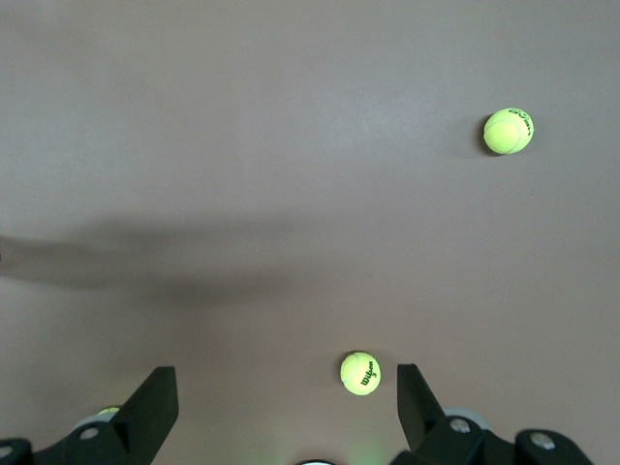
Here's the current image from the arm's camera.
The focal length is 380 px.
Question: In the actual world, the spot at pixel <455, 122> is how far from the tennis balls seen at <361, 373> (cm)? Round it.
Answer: 43

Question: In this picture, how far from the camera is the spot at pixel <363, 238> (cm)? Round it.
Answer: 63

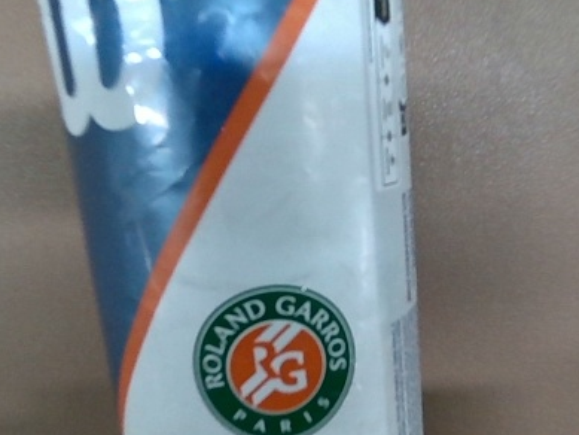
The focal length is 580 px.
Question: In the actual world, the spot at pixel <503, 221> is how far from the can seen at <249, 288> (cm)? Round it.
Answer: 10

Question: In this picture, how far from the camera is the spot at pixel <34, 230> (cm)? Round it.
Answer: 18

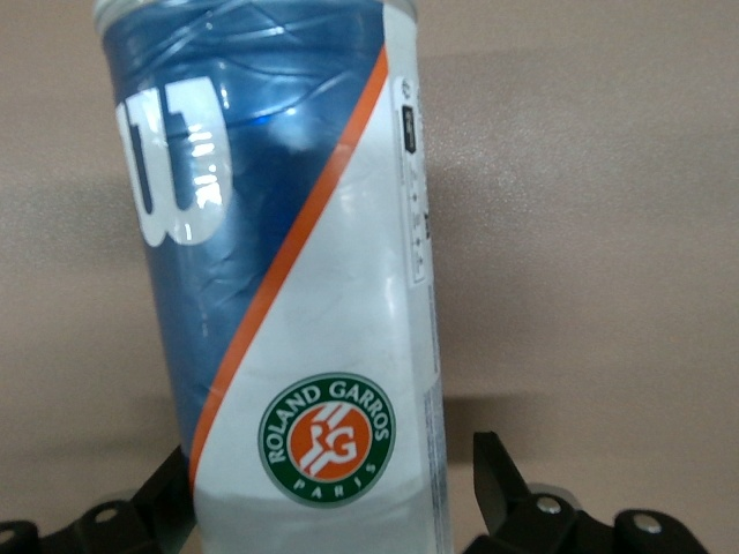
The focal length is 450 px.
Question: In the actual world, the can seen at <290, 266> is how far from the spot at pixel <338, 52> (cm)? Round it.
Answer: 4

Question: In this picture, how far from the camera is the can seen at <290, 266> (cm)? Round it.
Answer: 9

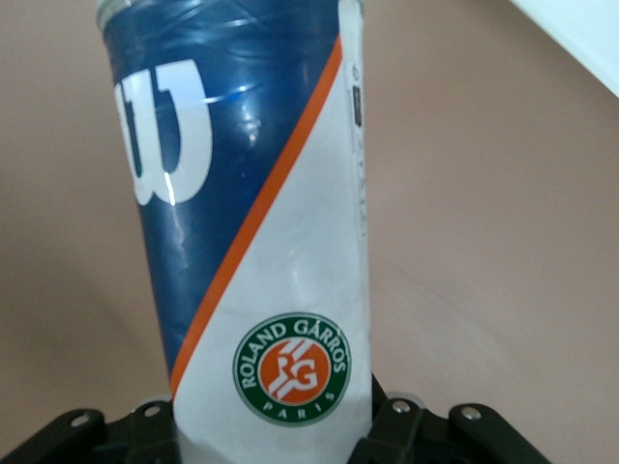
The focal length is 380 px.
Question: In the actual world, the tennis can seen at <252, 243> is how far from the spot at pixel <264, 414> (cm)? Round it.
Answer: 4

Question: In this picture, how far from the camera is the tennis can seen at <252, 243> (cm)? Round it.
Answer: 9

